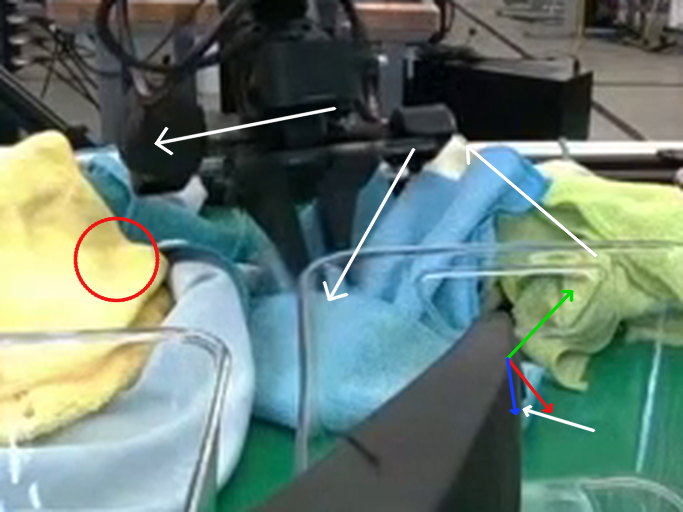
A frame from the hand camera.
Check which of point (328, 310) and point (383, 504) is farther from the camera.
Point (328, 310).
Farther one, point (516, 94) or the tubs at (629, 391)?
Point (516, 94).
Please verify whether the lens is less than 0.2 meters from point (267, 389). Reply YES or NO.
NO.
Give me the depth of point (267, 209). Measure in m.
About 0.522 meters.
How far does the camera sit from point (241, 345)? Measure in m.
About 0.468 meters.
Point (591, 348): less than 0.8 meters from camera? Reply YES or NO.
YES.
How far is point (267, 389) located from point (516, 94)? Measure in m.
About 2.211 meters.
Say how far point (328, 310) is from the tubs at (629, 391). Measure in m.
About 0.164 meters.
